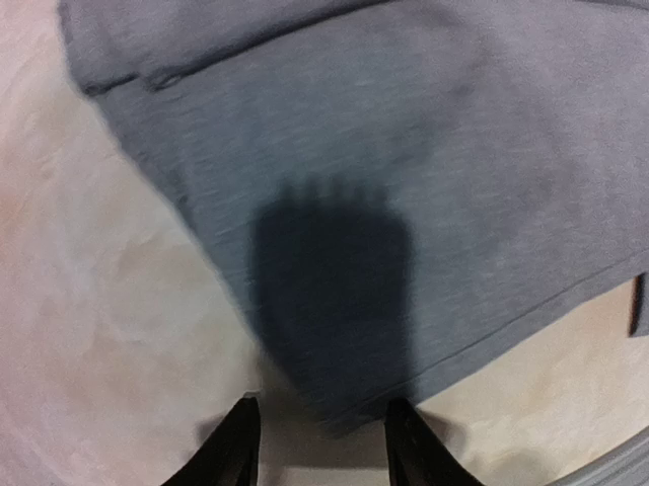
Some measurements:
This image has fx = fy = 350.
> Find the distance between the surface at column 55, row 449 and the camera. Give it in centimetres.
10.5 centimetres from the camera.
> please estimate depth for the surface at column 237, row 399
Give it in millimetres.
Close to 96 millimetres.
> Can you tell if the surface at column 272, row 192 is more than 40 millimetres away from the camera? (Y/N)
Y
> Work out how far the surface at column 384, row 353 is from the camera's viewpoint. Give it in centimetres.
I'd estimate 9.1 centimetres.
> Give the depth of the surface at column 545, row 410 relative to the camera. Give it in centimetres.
Somewhere near 9.3 centimetres.
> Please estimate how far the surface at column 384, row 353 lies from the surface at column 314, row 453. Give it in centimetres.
Best guess: 4.3 centimetres.
